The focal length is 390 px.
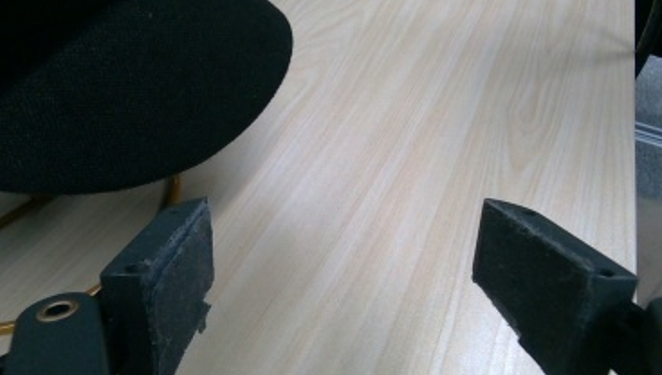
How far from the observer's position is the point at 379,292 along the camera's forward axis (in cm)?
19.9

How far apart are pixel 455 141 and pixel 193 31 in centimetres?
18.9

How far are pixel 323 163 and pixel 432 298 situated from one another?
0.106 m

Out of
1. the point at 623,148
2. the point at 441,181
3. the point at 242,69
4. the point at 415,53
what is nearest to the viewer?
the point at 242,69

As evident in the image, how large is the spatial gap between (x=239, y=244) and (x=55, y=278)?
0.313 ft

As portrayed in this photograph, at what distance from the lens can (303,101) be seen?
0.292 meters

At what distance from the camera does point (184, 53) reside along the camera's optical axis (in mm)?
142

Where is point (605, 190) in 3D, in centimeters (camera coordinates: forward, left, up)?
(25.2, -17.1, -0.2)

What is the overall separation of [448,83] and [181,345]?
0.289m

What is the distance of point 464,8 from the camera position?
396 mm

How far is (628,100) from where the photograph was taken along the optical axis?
1.026 ft

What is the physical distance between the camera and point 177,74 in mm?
140

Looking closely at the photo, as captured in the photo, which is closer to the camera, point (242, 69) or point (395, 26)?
point (242, 69)

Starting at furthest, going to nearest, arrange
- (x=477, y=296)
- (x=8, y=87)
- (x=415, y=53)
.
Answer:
(x=415, y=53), (x=477, y=296), (x=8, y=87)

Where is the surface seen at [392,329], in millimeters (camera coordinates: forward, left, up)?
(188, -29, -68)

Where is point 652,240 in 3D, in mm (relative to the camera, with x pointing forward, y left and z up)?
(343, -272, -45)

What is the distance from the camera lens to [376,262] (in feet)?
0.690

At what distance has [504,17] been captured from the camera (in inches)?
15.30

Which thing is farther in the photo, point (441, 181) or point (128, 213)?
point (441, 181)

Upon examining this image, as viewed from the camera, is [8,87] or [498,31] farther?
[498,31]

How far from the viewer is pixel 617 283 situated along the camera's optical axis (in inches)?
2.70

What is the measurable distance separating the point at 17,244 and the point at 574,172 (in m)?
0.337

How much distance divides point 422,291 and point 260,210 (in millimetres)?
100
